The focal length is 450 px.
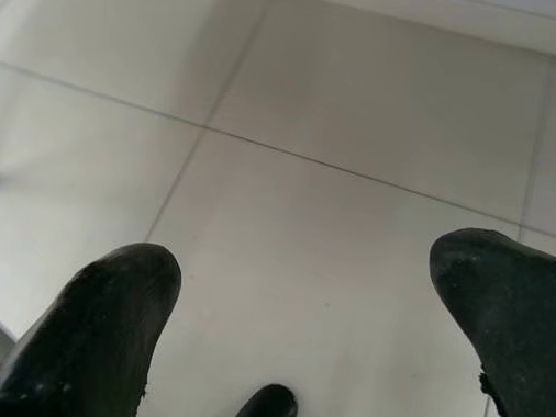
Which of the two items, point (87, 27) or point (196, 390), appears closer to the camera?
point (196, 390)

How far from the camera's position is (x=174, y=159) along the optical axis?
2.694 feet

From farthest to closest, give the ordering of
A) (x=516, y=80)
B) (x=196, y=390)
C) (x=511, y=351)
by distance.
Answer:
(x=516, y=80), (x=196, y=390), (x=511, y=351)

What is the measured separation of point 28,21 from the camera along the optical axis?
0.96 meters

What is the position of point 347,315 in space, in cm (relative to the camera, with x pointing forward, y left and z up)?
(66.7, -10.4, -16.0)

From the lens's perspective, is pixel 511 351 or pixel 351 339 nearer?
pixel 511 351

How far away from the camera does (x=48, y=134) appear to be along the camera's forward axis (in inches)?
33.70

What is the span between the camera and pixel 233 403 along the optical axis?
2.051ft

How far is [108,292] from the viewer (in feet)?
0.23

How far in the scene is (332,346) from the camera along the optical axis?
650 millimetres

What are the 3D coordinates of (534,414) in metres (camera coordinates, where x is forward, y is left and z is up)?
(0.071, -0.041, -0.033)

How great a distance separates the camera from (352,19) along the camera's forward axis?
0.92m

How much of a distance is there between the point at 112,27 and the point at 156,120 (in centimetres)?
25.7

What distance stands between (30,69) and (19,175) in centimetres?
23.7

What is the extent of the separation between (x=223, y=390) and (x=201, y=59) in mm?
621

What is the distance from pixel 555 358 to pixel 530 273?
0.045ft

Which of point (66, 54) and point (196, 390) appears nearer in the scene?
point (196, 390)

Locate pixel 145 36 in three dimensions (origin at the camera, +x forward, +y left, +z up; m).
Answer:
(0.924, 0.277, 0.360)

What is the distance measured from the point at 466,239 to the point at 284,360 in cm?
59.5

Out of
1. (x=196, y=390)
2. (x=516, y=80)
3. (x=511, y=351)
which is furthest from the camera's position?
(x=516, y=80)

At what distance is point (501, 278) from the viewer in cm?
8.0

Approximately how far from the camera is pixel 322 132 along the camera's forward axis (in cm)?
82.3

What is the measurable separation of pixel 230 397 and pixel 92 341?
2.037ft
